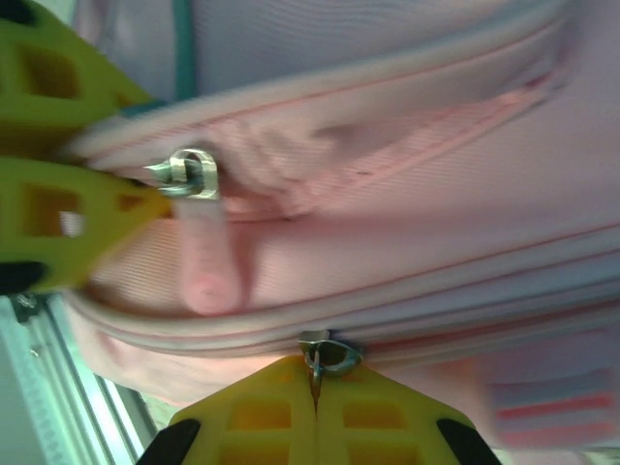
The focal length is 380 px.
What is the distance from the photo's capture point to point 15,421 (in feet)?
1.266

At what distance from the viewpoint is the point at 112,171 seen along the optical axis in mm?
82

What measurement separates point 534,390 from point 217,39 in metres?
0.130

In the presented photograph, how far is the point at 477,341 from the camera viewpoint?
0.274ft

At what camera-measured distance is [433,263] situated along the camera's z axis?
79 millimetres

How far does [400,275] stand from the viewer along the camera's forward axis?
3.17 inches

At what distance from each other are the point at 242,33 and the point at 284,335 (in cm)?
8.8

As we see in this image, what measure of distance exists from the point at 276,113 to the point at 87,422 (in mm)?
366

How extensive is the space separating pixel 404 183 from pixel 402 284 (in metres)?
0.022

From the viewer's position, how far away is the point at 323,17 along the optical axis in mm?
93

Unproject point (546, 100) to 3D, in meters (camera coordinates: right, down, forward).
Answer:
(0.046, -0.027, 0.074)

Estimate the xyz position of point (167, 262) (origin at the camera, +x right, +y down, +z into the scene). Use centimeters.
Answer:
(-3.5, 0.6, 9.3)

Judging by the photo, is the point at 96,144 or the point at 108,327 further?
the point at 108,327

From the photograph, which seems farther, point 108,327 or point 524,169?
point 108,327

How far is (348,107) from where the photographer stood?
70 mm

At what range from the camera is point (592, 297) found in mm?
75

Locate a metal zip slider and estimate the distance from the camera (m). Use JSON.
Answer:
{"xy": [325, 354], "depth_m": 0.085}
